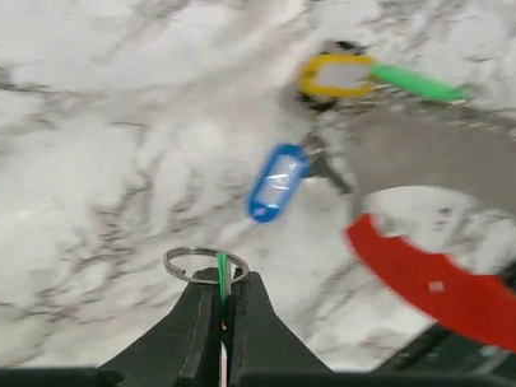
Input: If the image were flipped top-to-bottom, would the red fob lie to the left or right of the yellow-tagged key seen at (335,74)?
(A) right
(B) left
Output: (A)
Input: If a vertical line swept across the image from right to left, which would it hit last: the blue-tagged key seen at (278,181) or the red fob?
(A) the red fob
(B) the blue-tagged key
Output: (B)
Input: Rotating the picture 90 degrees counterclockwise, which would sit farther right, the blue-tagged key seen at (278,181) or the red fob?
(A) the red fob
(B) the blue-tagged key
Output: (A)
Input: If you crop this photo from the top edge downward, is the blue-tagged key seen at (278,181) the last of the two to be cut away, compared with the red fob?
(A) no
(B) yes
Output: (A)
